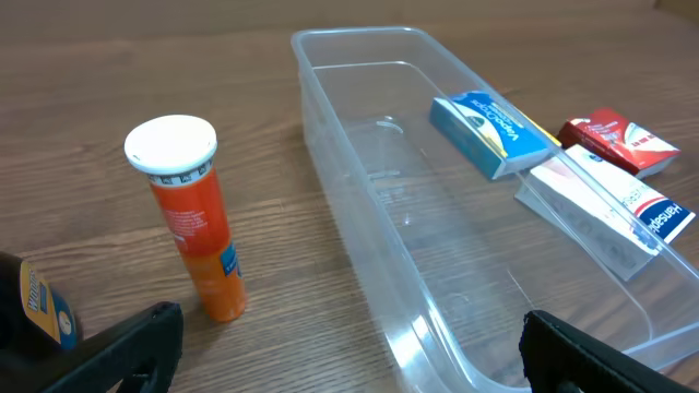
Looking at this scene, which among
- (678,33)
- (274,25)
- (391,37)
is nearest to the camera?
(391,37)

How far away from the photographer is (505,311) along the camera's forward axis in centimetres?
24.7

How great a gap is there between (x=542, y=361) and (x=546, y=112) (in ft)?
1.430

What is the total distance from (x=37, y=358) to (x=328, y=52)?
0.946 feet

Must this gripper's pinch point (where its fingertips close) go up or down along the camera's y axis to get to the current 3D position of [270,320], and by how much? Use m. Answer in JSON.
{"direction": "down", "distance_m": 0.046}

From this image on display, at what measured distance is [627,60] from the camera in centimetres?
58.4

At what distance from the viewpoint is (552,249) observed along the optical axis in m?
0.274

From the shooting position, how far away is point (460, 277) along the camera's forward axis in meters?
0.264

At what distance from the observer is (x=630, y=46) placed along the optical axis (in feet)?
2.080

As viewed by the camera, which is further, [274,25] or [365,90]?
[274,25]

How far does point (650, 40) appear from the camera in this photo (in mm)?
660

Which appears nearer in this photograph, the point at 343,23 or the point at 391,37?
the point at 391,37

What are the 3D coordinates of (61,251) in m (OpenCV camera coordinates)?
(-0.209, 0.039, 0.254)

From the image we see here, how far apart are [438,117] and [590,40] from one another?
51.8 centimetres

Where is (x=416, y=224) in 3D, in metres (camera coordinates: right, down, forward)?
(0.055, 0.022, 0.298)

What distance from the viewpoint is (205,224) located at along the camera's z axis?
0.160m

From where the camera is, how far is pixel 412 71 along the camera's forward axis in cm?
36.0

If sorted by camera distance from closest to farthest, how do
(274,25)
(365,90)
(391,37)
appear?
(391,37)
(365,90)
(274,25)

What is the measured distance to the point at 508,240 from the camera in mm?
291

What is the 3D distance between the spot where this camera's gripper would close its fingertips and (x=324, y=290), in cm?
15.7

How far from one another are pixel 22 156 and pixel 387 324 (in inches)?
13.90

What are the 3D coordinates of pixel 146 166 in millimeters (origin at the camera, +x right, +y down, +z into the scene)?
(-75, -12, 130)

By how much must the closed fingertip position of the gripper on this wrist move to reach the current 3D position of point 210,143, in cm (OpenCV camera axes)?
(-5.5, -5.5, 4.6)

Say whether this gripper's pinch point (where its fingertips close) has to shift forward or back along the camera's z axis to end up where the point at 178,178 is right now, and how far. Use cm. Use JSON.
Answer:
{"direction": "forward", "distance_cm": 4.1}

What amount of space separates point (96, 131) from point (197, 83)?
0.125 meters

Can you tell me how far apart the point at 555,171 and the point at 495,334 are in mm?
121

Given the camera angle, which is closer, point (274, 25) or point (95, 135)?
point (95, 135)
